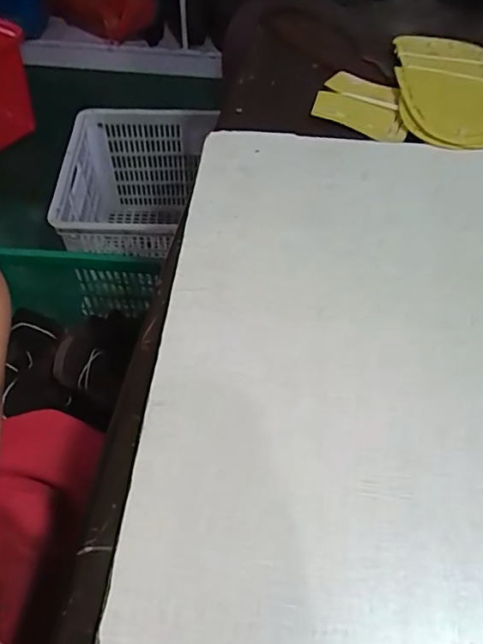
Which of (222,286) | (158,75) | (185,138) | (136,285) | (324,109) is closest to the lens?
(222,286)

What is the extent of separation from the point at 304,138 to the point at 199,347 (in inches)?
8.73

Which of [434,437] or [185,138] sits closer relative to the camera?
[434,437]

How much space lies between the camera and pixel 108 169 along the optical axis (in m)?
1.38

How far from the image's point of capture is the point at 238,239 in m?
0.34

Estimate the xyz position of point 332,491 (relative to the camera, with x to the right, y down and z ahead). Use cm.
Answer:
(4.4, 8.3, 23.9)

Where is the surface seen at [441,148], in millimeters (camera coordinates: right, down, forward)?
(165, -143, 412)

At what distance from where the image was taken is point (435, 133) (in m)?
0.41

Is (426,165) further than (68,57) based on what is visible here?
No

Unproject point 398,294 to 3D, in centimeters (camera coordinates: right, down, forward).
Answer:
(10.0, -1.7, 31.6)

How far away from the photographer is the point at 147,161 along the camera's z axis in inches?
54.11

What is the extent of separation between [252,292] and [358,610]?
0.601 feet

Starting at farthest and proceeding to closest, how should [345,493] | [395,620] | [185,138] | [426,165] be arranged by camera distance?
[185,138] > [426,165] > [345,493] > [395,620]

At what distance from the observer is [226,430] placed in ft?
0.83

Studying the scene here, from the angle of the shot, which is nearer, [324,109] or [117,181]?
[324,109]

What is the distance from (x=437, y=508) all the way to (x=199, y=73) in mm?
2128

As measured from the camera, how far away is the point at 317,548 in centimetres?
22.2

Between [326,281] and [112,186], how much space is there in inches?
48.78

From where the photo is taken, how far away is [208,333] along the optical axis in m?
0.29

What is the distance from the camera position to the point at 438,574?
0.22 m

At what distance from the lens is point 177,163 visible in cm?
137.4

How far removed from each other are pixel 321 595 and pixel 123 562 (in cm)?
8.7

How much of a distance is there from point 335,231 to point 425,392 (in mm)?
127
